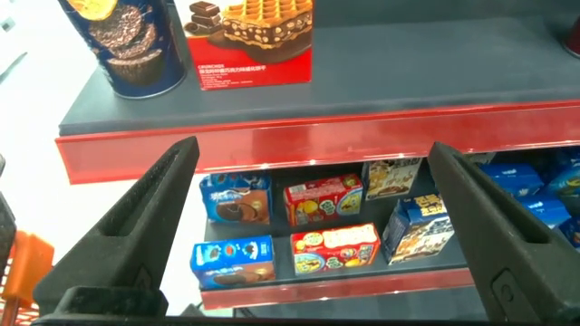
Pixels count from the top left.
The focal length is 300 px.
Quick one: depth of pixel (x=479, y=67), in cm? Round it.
26 centimetres.
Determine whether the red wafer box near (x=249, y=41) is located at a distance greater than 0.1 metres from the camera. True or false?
True.
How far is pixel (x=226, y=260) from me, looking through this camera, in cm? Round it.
46 centimetres.
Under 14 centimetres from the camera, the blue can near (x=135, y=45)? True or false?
False.
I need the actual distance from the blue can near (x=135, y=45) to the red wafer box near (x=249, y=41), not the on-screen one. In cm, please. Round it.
8 centimetres.
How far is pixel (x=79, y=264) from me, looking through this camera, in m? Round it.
0.07 metres.
